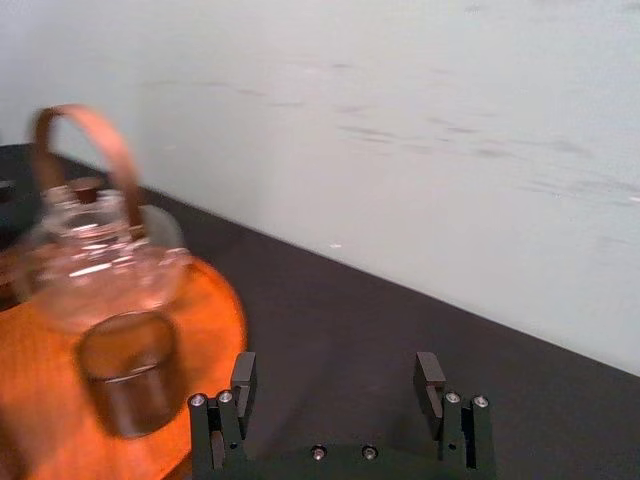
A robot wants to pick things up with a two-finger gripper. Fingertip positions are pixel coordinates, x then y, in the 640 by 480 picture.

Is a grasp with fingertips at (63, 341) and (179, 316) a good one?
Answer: No

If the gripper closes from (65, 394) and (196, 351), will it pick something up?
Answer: Yes

